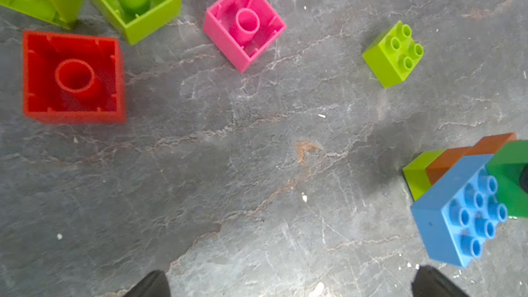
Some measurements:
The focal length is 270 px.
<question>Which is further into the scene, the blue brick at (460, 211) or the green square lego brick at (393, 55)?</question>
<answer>green square lego brick</answer>
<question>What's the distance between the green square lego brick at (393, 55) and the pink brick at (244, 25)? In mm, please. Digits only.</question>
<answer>107</answer>
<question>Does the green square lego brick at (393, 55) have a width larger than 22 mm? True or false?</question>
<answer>true</answer>
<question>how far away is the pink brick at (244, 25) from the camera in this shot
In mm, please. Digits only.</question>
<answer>152</answer>
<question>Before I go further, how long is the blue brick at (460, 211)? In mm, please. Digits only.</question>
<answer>55</answer>
